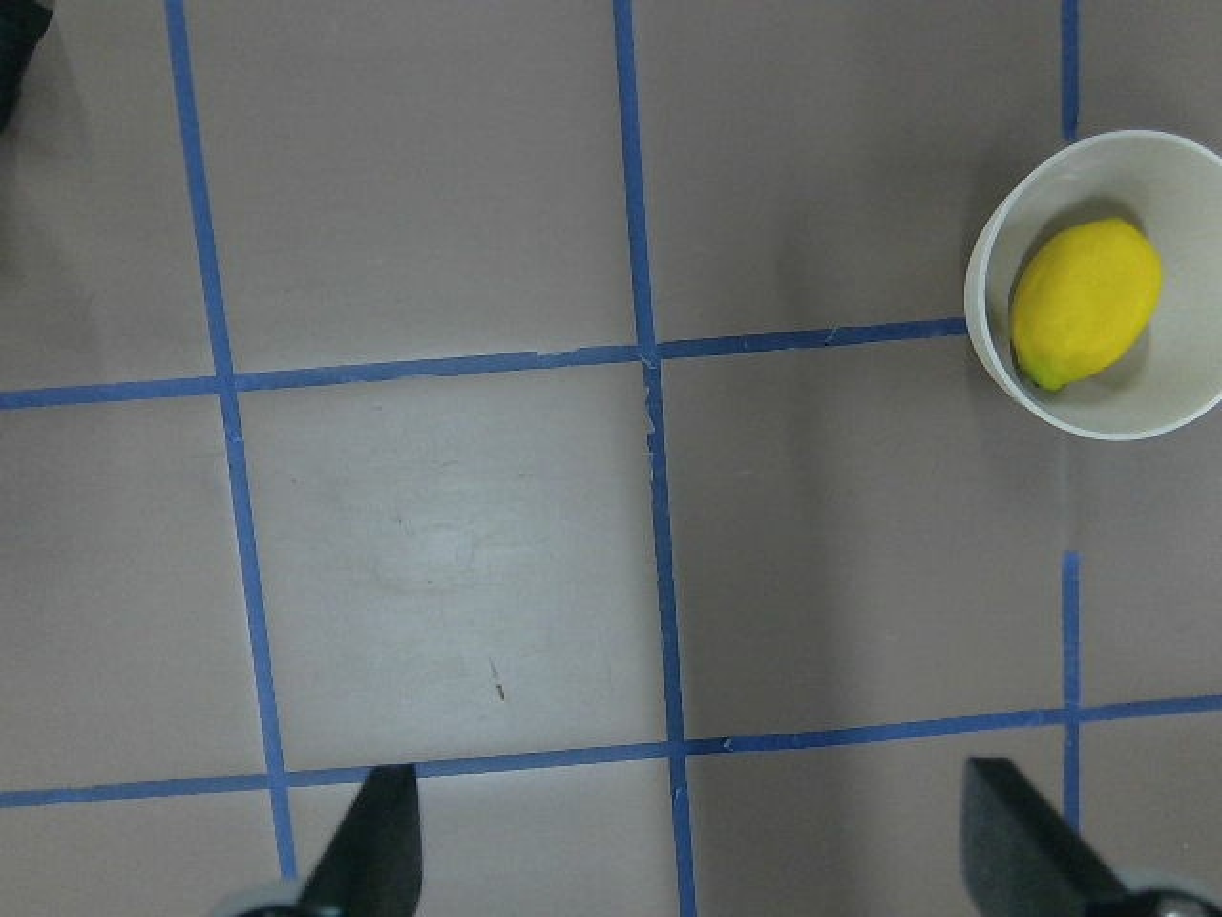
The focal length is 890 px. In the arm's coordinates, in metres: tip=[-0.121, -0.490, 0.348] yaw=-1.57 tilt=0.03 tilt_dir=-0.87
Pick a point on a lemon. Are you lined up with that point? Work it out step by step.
Lemon: pixel (1093, 281)
Spot straight below the gripper: (626, 506)
Gap right in the picture ≈ 0.233 m
Gap up in the picture ≈ 0.117 m
Picture right, in the arm's axes = (cos(yaw), sin(yaw)) = (cos(-1.57), sin(-1.57)) = (0.001, -1.000)
Picture up, in the arm's axes = (-sin(yaw), cos(yaw)) = (1.000, 0.001)
Move = gap right · picture right + gap up · picture up = 0.233 · (0.001, -1.000) + 0.117 · (1.000, 0.001) = (0.117, -0.233) m
Goal = tip + move = (-0.121, -0.490) + (0.117, -0.233) = (-0.004, -0.723) m
Length of the move = √(0.117² + (-0.233)²) = 0.261 m
Lined up (within 0.02 m)? 0.261 ≥ 0.02, so no
